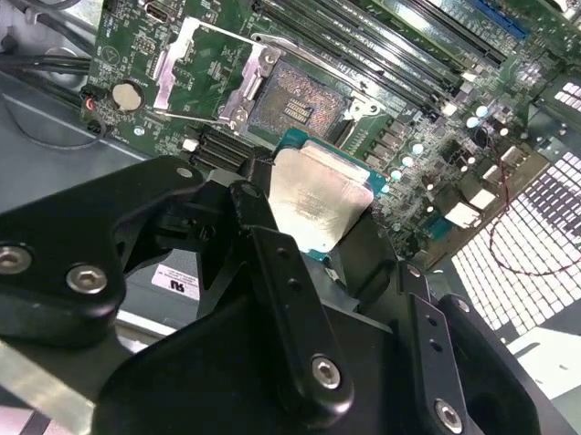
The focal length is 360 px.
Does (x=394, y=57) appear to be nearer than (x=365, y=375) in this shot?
No

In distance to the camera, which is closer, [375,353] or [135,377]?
[135,377]

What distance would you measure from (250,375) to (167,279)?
0.546 feet

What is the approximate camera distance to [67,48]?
260 mm

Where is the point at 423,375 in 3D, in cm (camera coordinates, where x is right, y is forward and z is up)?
(2.7, 7.3, -3.2)

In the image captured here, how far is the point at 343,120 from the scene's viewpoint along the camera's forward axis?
266 millimetres

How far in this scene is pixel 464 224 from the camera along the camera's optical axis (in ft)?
0.934

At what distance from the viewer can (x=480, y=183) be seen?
0.274m

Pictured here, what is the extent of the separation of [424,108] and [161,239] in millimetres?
221

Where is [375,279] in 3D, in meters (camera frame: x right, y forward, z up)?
(0.029, 0.126, -0.021)

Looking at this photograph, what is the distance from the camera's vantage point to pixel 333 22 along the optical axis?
229mm

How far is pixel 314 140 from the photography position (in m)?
0.134

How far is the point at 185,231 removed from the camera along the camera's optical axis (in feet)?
0.335

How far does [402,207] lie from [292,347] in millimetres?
269

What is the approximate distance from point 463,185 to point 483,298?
3.54 inches

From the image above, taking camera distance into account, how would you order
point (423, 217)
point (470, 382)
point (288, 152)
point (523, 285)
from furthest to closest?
point (423, 217), point (523, 285), point (288, 152), point (470, 382)

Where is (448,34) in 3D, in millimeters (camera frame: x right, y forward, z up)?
(101, 229, 117)

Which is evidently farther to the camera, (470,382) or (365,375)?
(470,382)

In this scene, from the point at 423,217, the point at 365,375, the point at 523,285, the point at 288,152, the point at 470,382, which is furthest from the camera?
the point at 423,217

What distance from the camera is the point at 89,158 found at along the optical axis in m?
0.257

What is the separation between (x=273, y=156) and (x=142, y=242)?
0.199 ft

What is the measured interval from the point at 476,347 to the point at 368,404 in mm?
47

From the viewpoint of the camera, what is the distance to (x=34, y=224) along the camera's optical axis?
0.063 metres
